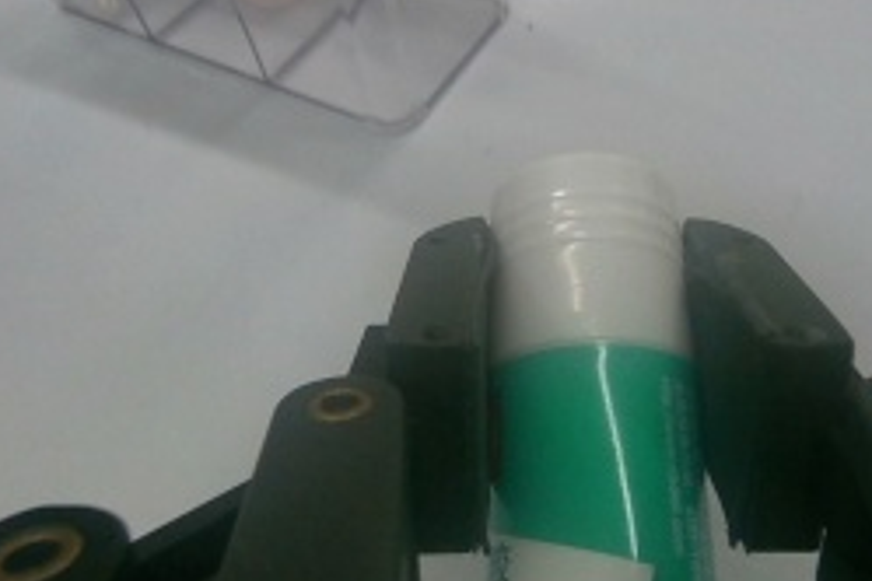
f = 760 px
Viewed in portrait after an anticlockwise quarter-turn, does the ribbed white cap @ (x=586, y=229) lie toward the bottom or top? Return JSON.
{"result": "top"}

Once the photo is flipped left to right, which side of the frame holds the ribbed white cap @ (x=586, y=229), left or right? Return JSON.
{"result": "left"}

